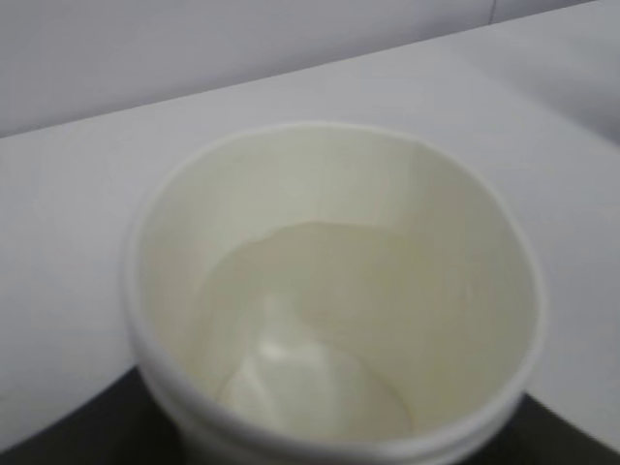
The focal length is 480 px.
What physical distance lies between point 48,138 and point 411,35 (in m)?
0.279

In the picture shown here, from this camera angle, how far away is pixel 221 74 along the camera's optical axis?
317 mm

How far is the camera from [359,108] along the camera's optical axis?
0.300 metres

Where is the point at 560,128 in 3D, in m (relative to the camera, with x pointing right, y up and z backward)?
(0.150, 0.053, -0.288)

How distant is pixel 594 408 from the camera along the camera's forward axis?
0.156m

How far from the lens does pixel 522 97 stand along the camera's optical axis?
0.317 meters

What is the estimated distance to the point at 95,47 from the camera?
0.870ft

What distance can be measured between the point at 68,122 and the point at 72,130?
15 millimetres

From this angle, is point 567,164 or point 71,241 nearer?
point 71,241

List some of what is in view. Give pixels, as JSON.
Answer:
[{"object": "cup", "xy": [329, 292]}]

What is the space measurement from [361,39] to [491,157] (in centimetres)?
15.7

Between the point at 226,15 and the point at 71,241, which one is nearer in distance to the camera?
the point at 71,241

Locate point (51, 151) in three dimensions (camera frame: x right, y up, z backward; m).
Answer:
(-0.136, 0.034, -0.253)

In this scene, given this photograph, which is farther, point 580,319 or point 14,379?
point 580,319

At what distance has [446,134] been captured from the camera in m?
0.280

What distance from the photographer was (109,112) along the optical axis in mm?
291

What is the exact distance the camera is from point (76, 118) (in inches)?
11.11

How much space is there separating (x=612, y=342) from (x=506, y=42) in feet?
0.939
